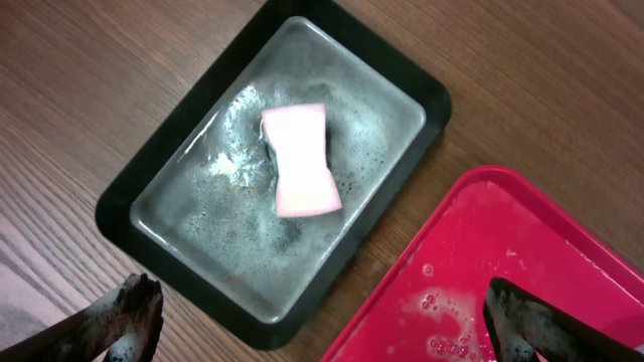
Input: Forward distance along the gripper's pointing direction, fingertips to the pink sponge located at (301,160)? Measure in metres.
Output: About 0.183 metres.
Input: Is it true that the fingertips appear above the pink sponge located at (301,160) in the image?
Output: No.
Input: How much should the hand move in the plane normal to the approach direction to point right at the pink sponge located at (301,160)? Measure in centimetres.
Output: Left by 1.7 centimetres / down by 3.2 centimetres.
